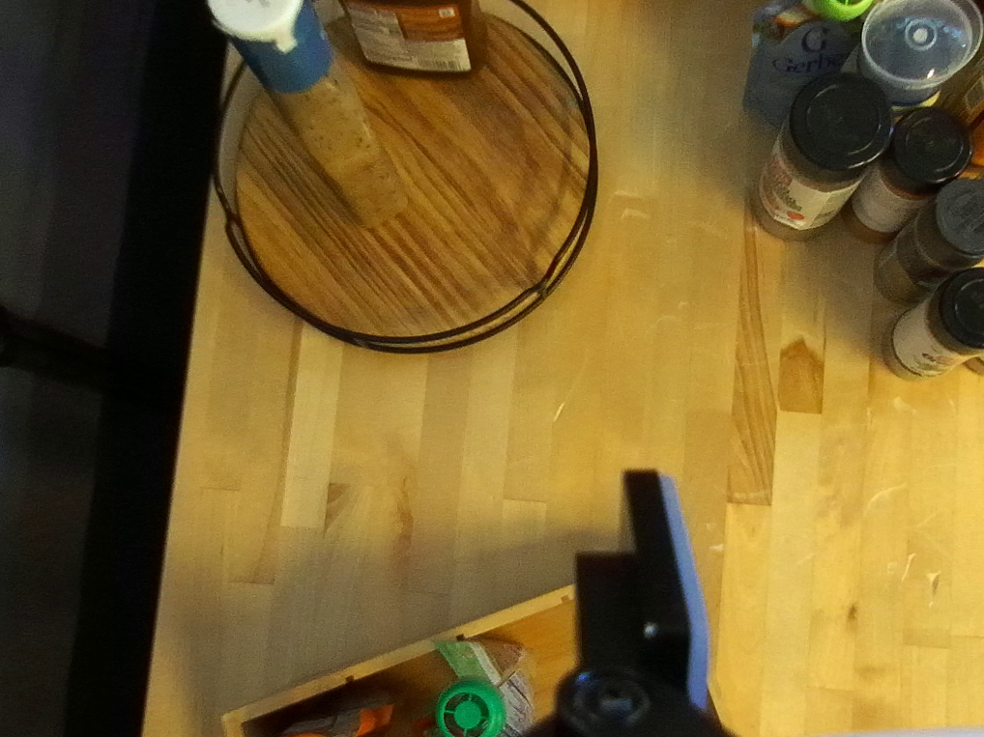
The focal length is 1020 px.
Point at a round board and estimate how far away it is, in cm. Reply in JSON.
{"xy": [417, 284], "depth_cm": 64.0}
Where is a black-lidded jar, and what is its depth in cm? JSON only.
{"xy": [958, 229], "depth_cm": 53.9}
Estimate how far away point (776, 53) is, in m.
0.59
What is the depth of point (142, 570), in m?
0.89
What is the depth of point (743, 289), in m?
0.66
